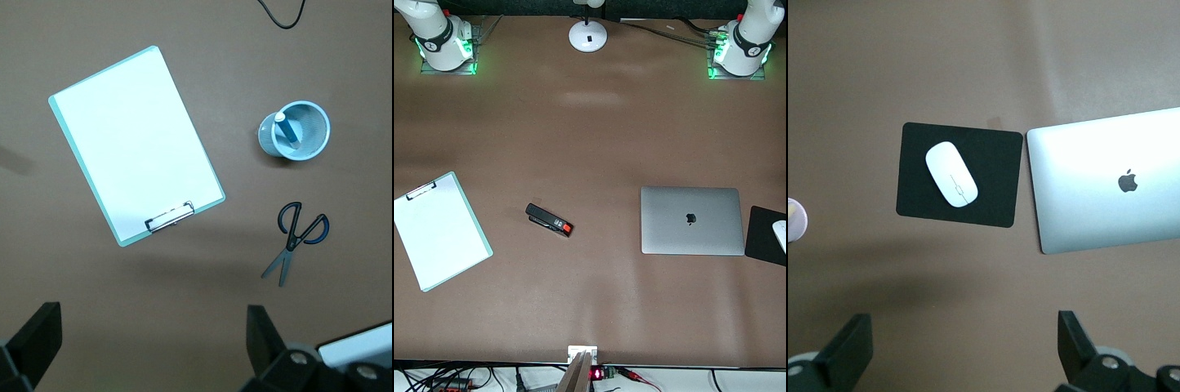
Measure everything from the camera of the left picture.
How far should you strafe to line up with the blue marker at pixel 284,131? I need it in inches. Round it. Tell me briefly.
Estimate: 8 in right.
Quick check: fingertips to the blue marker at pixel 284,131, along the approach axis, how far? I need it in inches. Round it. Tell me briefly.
I'd say 15 in.
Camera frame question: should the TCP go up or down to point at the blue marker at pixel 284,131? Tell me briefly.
Nudge it up.
